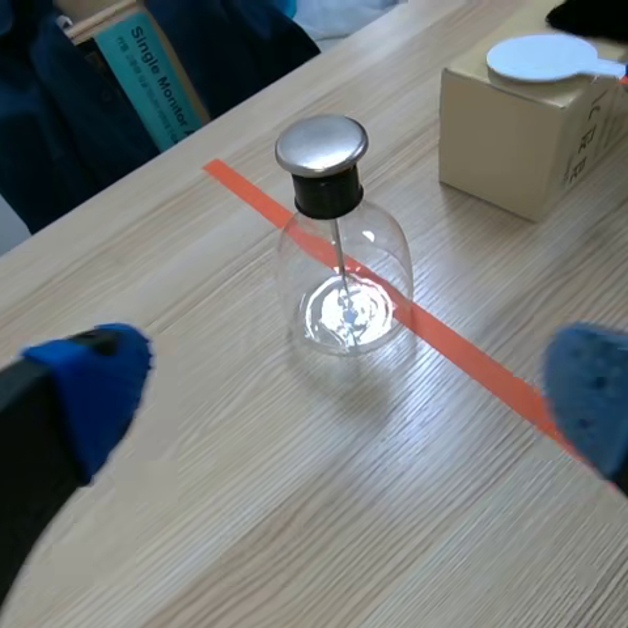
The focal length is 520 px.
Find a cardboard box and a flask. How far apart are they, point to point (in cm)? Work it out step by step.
Cardboard box: pixel (520, 143), depth ≈ 36.0 cm
Flask: pixel (346, 280), depth ≈ 32.6 cm
Gap across the image ≈ 16.0 cm
Depth gap = 36.0 - 32.6 = 3.4 cm
Distance = √(gap across the image² + depth gap²) = √(16.0² + 3.4²) = 16.4 cm
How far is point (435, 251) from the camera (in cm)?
40.4
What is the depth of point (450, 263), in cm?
39.5
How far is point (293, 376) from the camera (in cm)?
36.6
